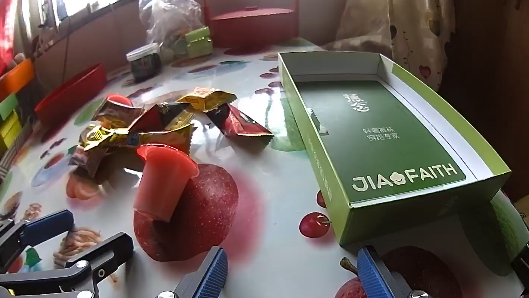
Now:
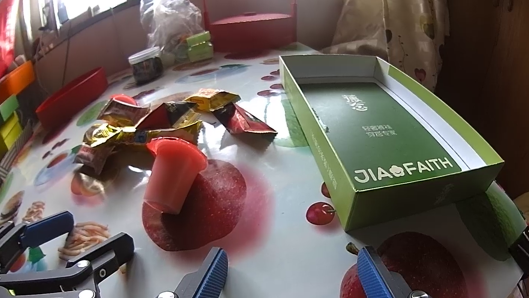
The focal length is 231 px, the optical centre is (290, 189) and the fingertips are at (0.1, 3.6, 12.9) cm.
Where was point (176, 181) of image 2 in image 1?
[165, 189]
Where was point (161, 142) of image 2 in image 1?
[150, 149]
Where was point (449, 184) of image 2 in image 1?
[454, 197]
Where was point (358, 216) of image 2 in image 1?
[353, 230]
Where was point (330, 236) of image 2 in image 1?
[324, 250]
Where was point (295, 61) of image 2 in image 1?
[294, 58]
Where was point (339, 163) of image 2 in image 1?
[334, 174]
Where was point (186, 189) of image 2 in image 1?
[177, 196]
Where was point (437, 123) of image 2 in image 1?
[442, 125]
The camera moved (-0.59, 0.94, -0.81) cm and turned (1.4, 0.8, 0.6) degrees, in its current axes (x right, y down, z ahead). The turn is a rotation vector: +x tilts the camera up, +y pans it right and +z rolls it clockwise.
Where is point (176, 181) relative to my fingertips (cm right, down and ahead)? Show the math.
In image 1: (165, 189)
Lens distortion: too large to triangulate
Depth by eye ≈ 13.5 cm
Right of the camera ≈ -7.3 cm
Down from the camera ≈ -0.6 cm
From the fingertips = (right, down, depth) - fingertips = (-7.3, -0.6, 13.5) - (0.1, 3.6, 12.9) = (-7.4, -4.2, 0.6) cm
Between the fingers? no
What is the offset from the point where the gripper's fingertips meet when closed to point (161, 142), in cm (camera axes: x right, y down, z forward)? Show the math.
In image 1: (150, 149)
Lens distortion: too large to triangulate
Depth by eye ≈ 13.5 cm
Right of the camera ≈ -8.6 cm
Down from the camera ≈ -3.1 cm
From the fingertips = (right, down, depth) - fingertips = (-8.6, -3.1, 13.5) - (0.1, 3.6, 12.9) = (-8.7, -6.7, 0.6) cm
Between the fingers? no
